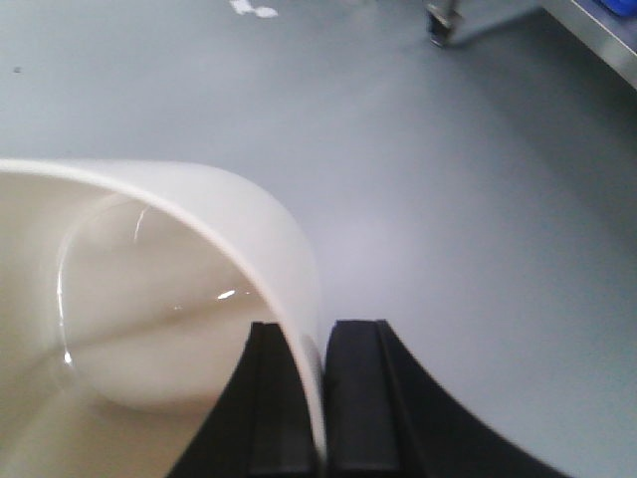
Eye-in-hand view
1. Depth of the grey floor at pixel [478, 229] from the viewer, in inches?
47 inches
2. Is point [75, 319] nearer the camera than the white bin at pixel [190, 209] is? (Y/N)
N
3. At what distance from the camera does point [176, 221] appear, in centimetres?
18 centimetres
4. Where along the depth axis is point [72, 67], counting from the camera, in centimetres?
153 centimetres
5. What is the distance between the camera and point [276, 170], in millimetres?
1345 millimetres
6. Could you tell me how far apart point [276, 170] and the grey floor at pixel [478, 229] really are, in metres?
0.55 metres
